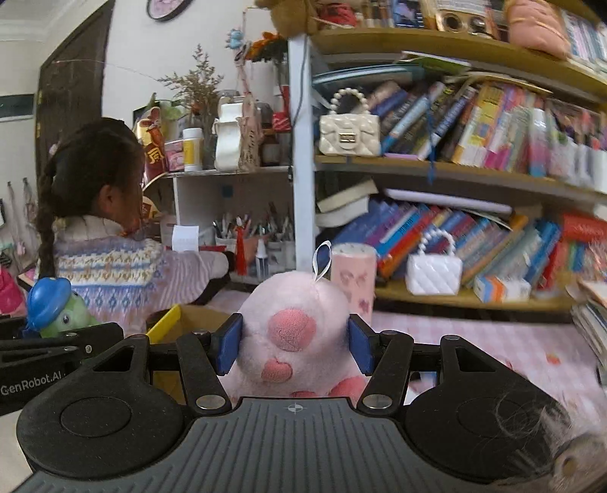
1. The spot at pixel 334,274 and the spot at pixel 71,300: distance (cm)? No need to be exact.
42
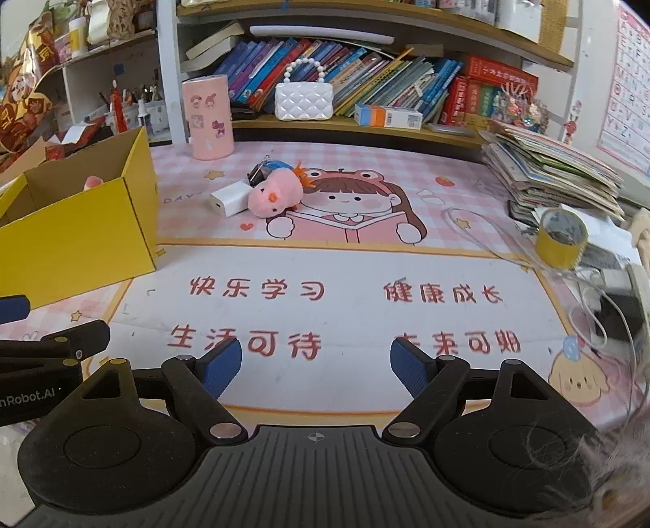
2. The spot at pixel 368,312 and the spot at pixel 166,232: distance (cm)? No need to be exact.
27
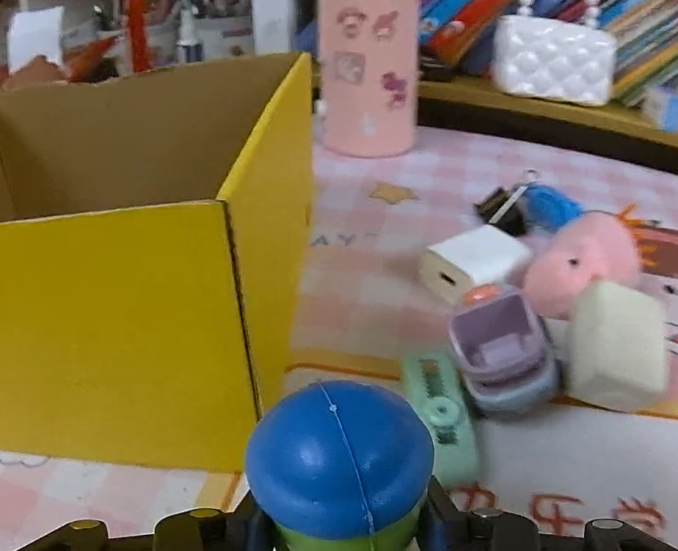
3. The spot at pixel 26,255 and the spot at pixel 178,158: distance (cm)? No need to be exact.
21
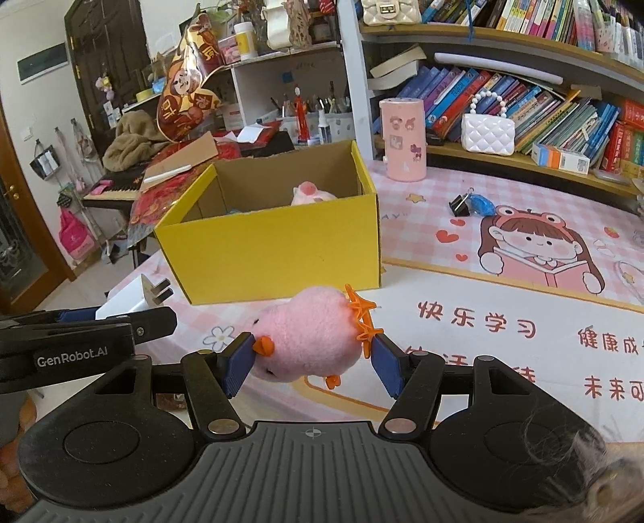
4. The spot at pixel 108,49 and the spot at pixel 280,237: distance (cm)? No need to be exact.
206
